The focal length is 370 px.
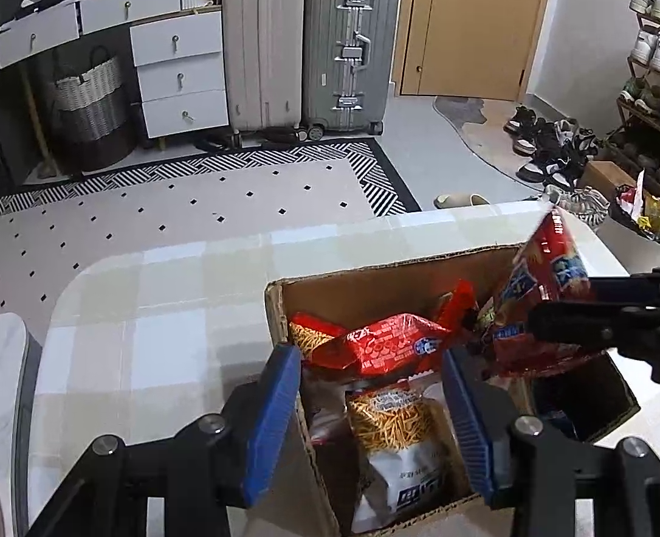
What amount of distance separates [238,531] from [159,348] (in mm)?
215

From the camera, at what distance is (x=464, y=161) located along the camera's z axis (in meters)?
1.839

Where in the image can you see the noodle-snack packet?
(400, 440)

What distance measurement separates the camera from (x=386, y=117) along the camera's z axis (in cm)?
220.8

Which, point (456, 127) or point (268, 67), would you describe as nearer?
point (268, 67)

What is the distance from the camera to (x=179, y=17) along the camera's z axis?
1.362m

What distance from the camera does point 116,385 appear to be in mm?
350

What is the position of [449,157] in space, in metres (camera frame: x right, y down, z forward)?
(0.630, -0.596, 1.860)

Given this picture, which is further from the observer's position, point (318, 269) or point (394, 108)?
point (394, 108)

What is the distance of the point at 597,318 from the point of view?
0.158 m

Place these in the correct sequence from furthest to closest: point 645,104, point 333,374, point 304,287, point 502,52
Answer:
point 502,52, point 645,104, point 304,287, point 333,374

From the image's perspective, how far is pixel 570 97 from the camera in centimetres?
220.9

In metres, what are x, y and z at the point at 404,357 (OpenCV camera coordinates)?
(0.053, 0.065, 0.262)

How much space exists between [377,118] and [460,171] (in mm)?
558

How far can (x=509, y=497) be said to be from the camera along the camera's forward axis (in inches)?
2.46

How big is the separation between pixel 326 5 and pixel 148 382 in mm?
1731

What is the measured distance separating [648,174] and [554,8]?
1.839m

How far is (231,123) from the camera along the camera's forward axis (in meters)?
1.835
